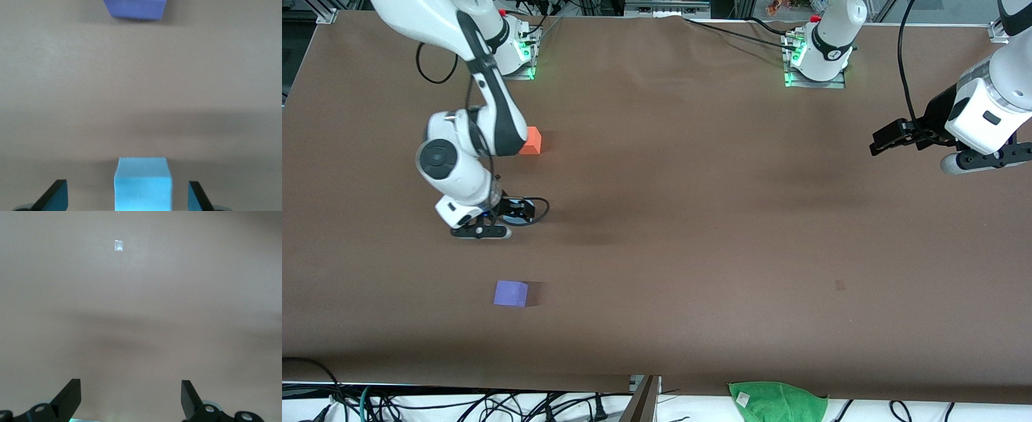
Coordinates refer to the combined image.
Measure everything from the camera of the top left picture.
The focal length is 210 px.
The remaining forward travel before the fingers are even with the small light sky-blue matte cube at (x=143, y=201) is 42 mm.
For the jaws to point directly at the small light sky-blue matte cube at (x=143, y=201), the camera frame direction is down.
To grasp the small light sky-blue matte cube at (x=143, y=201), the jaws have to slide right.
